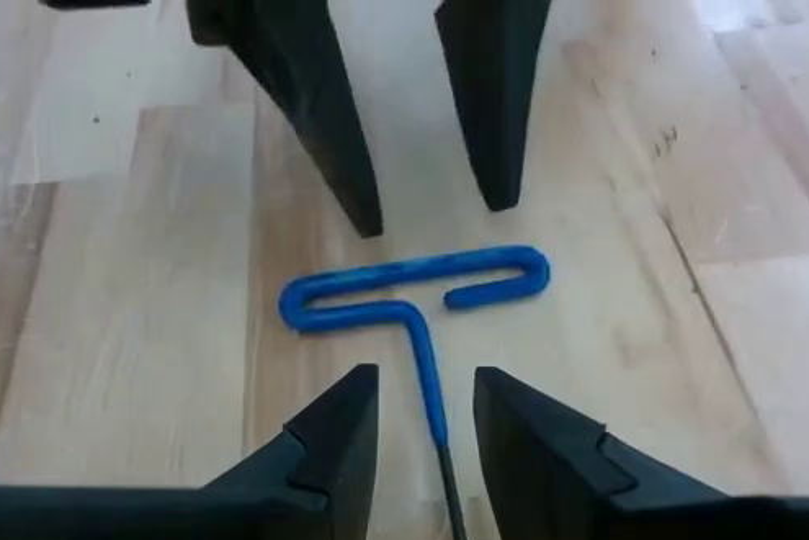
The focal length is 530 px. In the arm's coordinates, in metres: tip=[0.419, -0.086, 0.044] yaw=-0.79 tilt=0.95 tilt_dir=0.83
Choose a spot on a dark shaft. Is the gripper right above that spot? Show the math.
Dark shaft: at (456, 514)
Spot straight below the gripper: (427, 444)
Error right in the picture ≈ 0.006 m
Error up in the picture ≈ -0.016 m
Picture right, in the arm's axes = (cos(yaw), sin(yaw)) = (cos(-0.79), sin(-0.79)) = (0.704, -0.710)
Picture up, in the arm's axes = (-sin(yaw), cos(yaw)) = (0.710, 0.704)
Move = error right × picture right + error up × picture up = 0.006 × (0.704, -0.710) + (-0.016) × (0.710, 0.704) = (-0.007, -0.016) m
Goal = tip + move = (0.419, -0.086) + (-0.007, -0.016) = (0.412, -0.102) m
Length of the move = √((-0.007)² + (-0.016)²) = 0.017 m
Lined up (within 0.02 m)? 0.017 < 0.02, so yes
